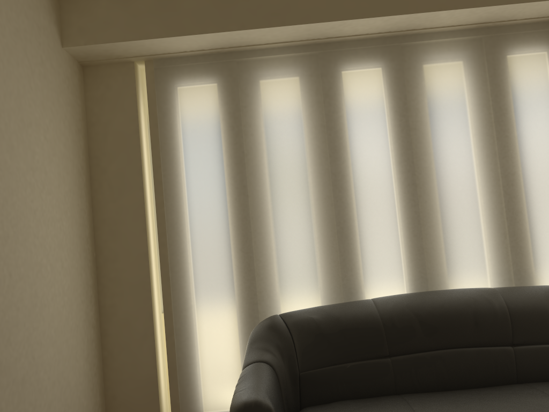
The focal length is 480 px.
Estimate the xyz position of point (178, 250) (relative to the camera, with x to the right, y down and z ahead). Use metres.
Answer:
(-0.62, 0.29, 3.09)

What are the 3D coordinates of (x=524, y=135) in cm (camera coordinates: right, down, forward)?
(163, -46, 311)

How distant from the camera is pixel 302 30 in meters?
2.97

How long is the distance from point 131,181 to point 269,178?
2.99 ft

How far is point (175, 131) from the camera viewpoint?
3.14m

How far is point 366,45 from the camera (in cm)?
316

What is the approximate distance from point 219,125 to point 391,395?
1.93 metres

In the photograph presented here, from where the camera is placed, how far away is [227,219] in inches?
122

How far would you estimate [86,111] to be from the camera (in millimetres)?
3180

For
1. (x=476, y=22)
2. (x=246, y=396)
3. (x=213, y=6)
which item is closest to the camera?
(x=246, y=396)

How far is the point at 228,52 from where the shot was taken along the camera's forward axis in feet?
10.4

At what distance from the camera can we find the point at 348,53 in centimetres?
316

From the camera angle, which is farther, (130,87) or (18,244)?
(130,87)

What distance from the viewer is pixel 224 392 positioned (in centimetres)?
302

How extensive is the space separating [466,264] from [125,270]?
2211 mm

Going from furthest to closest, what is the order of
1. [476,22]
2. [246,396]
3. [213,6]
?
1. [476,22]
2. [213,6]
3. [246,396]

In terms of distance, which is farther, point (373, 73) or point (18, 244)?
point (373, 73)

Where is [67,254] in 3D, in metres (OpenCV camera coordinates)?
(-1.18, 0.27, 2.71)

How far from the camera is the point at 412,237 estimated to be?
10.1ft

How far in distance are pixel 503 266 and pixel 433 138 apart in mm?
936

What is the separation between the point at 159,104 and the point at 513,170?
236cm

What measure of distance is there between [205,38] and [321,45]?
774 mm

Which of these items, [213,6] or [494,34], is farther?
[494,34]
